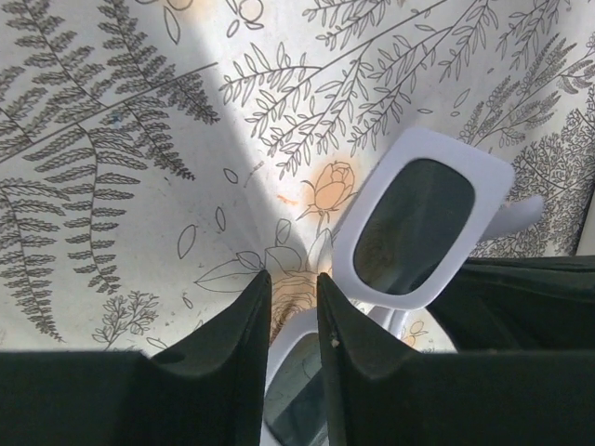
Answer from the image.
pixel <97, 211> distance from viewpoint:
12 centimetres
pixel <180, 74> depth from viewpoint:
11 centimetres
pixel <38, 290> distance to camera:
12 centimetres
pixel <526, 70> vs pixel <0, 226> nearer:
pixel <0, 226>
